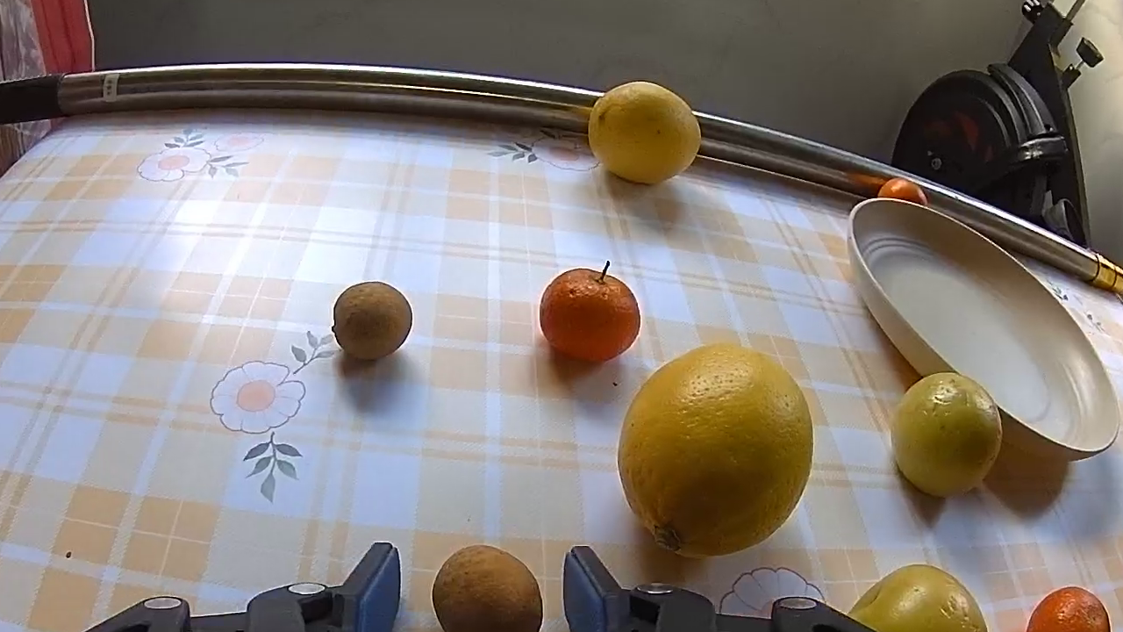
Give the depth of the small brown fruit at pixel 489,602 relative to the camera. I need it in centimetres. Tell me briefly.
The distance from the camera to the small brown fruit at pixel 489,602 is 14.7 centimetres.
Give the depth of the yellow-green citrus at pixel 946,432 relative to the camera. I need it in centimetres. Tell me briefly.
The distance from the camera to the yellow-green citrus at pixel 946,432 is 19.2 centimetres.
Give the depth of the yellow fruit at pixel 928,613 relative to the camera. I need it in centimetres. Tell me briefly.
The distance from the camera to the yellow fruit at pixel 928,613 is 13.0 centimetres.
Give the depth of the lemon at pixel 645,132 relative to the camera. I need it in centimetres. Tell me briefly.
The distance from the camera to the lemon at pixel 645,132 is 30.1 centimetres.
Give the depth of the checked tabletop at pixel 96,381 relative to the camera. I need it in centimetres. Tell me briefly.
The distance from the camera to the checked tabletop at pixel 96,381 is 20.0 centimetres.
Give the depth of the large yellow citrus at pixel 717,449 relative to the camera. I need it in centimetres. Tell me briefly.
The distance from the camera to the large yellow citrus at pixel 717,449 is 15.4 centimetres.
